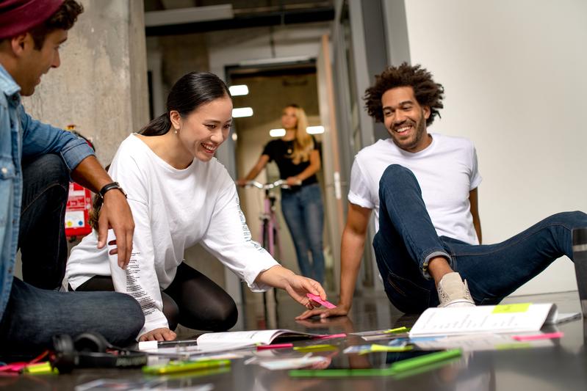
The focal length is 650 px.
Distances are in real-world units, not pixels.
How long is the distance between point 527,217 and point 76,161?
2524mm

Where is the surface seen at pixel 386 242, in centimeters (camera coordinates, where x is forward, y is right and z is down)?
(212, 31, 15)

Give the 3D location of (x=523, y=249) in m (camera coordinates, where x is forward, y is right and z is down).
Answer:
(1.96, 0.70, 0.16)

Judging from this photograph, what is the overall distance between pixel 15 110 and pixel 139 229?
620mm

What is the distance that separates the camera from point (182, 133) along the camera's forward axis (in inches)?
84.0

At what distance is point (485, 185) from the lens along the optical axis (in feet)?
11.3

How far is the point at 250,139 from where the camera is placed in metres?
10.4

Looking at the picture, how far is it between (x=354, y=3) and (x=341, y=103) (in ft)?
4.10

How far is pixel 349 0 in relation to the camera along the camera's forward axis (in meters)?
4.50

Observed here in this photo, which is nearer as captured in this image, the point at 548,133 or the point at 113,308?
the point at 113,308

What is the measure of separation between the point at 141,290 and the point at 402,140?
3.72 feet

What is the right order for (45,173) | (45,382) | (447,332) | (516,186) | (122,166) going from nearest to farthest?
(45,382), (447,332), (45,173), (122,166), (516,186)

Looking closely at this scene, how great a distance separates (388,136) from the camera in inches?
152

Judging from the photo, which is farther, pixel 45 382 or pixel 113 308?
pixel 113 308

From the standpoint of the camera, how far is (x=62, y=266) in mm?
1856

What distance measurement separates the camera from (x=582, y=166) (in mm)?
3486

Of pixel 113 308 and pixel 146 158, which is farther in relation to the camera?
pixel 146 158

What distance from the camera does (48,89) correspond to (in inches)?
136

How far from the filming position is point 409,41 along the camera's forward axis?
3.46 meters

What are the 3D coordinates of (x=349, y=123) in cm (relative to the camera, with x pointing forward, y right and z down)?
(521, 45, -58)

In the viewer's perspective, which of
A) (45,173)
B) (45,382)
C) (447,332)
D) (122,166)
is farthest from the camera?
(122,166)

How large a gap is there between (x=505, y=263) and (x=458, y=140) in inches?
26.3

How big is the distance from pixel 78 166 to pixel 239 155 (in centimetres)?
874
